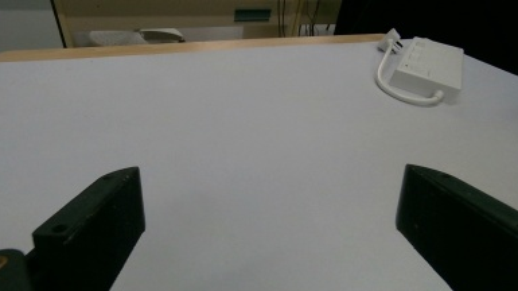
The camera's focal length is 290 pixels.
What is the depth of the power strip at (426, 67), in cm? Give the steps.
True size ~ 8.5 cm
Opposite edges: (401, 60), (461, 78)
Size in the image = sqrt((461 - 401)**2 + (78 - 60)**2) = 63 px
Distance from the camera = focal length * true size / size in the image = 290 * 8.5 / 63 = 39.1 cm
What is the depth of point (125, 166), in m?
0.240
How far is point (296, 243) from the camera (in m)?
0.200
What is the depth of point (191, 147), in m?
0.268
